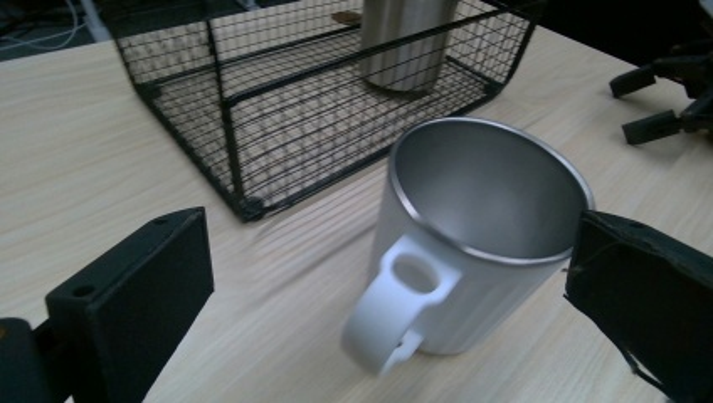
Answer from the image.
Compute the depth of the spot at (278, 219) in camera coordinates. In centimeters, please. 25.6 centimeters
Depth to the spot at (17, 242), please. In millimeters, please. 223 millimeters
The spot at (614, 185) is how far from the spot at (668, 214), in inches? 1.7 inches
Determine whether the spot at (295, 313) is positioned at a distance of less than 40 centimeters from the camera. Yes
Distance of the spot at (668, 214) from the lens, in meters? 0.301 meters
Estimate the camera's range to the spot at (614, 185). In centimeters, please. 32.0 centimeters
